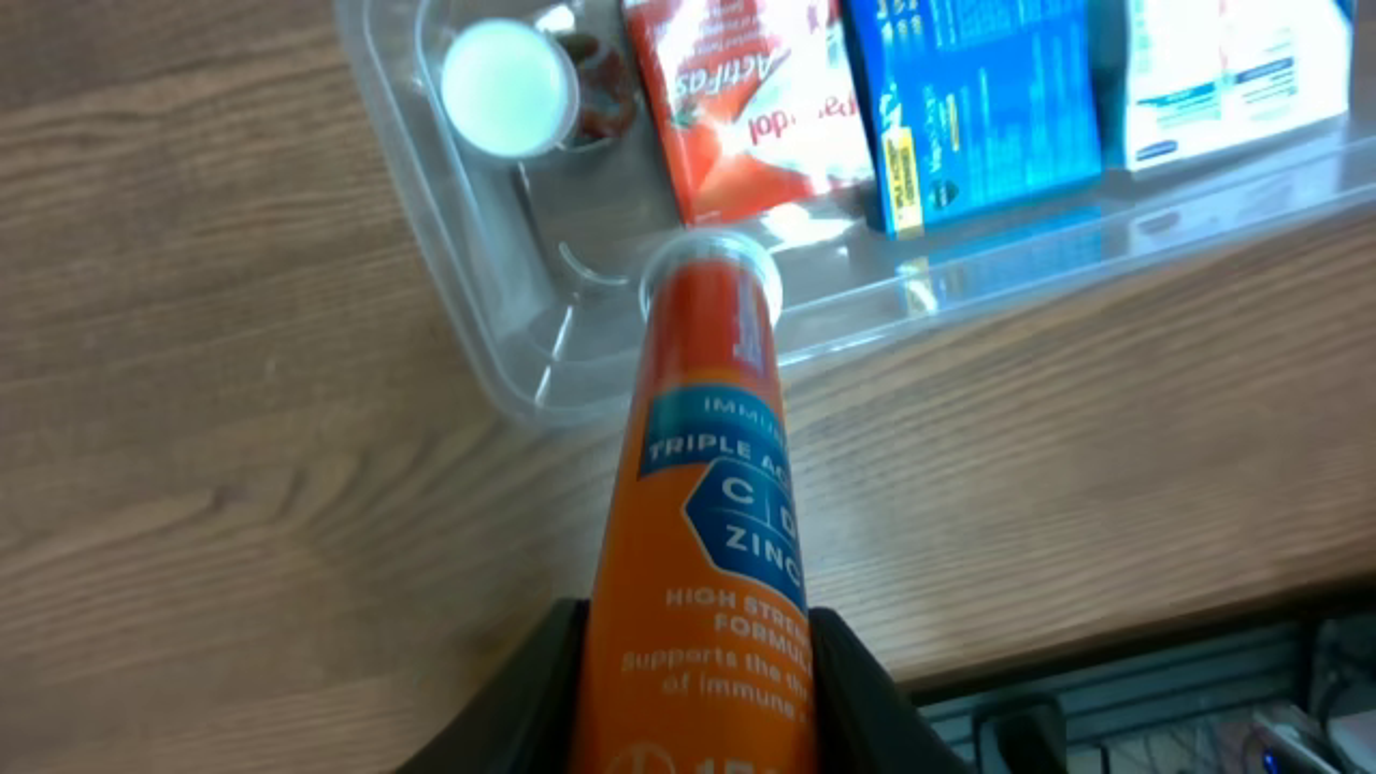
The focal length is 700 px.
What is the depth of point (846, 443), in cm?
33.2
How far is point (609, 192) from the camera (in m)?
0.282
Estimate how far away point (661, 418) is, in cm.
10.5
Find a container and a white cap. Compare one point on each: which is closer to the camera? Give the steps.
Container: at (542, 233), depth ≈ 28.6 cm
White cap: at (508, 78), depth ≈ 16.1 cm
Depths: 16.1 < 28.6
Answer: white cap
